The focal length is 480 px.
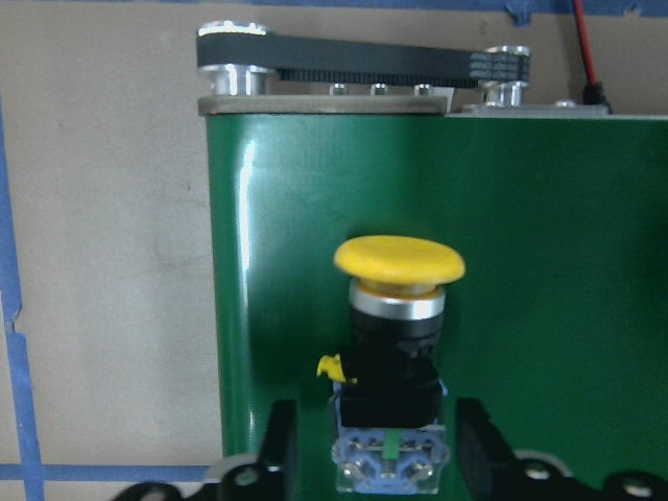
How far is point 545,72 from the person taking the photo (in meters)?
0.223

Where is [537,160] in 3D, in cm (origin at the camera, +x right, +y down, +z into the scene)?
(6.7, -3.1, 16.1)

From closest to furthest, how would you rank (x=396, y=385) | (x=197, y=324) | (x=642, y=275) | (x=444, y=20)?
(x=396, y=385) → (x=642, y=275) → (x=444, y=20) → (x=197, y=324)

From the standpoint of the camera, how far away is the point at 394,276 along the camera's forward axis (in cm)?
14.6

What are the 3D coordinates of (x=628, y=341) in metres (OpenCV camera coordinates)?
(0.107, 0.033, 0.177)

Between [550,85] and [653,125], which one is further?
[550,85]

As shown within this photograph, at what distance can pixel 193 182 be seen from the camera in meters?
0.229

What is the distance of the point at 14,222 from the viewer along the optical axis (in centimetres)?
23.1

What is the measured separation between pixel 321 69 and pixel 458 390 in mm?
123

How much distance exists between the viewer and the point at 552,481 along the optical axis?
0.106 meters

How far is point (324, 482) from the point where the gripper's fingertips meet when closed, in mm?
39

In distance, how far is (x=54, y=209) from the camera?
23.0cm

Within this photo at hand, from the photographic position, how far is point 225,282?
0.168m

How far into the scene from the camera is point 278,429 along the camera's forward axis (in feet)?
0.446

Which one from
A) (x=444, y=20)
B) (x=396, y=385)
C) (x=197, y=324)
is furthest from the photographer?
(x=197, y=324)

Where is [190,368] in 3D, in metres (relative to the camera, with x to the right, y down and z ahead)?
(-0.075, 0.060, 0.247)

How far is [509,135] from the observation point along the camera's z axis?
0.521ft

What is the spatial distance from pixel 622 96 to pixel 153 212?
22.8 cm

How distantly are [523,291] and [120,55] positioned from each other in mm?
198

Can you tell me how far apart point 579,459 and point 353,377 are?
0.102 m

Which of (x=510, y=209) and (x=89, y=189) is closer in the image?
(x=510, y=209)

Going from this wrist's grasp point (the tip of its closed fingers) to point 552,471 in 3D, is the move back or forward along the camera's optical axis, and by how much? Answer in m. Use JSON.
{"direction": "back", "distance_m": 0.051}

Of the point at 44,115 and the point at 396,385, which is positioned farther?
the point at 44,115

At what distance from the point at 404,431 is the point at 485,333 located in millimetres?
46

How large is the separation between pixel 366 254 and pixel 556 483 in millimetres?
79

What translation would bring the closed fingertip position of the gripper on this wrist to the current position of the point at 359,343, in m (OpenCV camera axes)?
(-0.005, -0.027, -0.001)

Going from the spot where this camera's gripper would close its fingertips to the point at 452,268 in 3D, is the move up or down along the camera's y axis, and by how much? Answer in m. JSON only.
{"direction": "up", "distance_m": 0.052}
